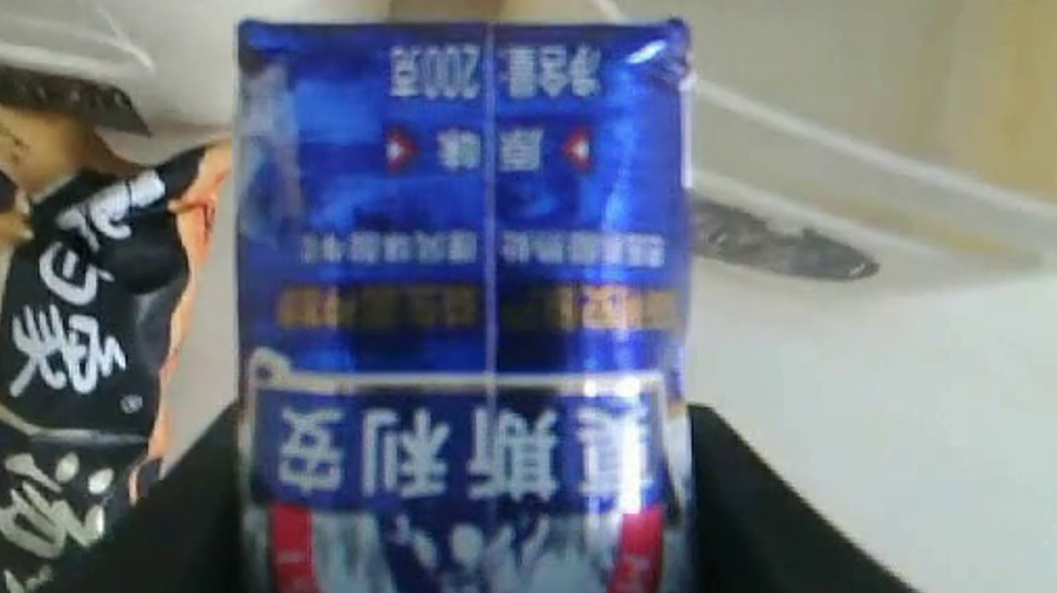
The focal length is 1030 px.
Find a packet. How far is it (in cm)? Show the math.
Pixel: (466, 236)
Opposite edges: (240, 387), (679, 381)
Apparent span = √((679 - 240)² + (387 - 381)²) = 439 px
Actual span ≈ 3.8 cm
Distance from the camera = focal length × actual span / apparent span = 1030 × 3.8 / 439 = 8.9 cm
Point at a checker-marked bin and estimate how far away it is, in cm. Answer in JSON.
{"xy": [1032, 172], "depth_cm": 30.1}
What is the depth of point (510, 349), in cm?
8.5
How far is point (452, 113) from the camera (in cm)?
8.8
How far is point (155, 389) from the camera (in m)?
0.255
